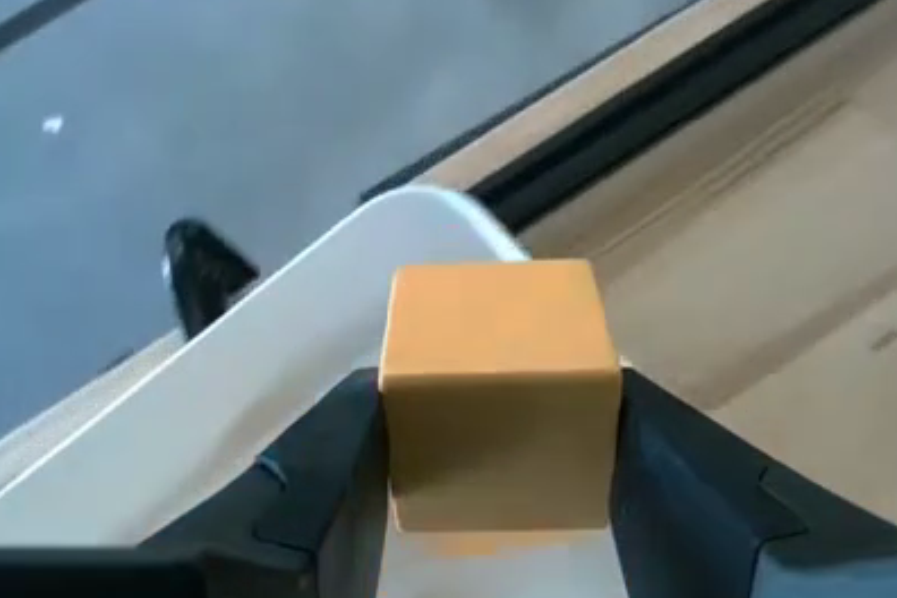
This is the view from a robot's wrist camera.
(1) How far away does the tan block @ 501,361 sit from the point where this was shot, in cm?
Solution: 9.4 cm
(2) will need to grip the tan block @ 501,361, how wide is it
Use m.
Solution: 0.030 m
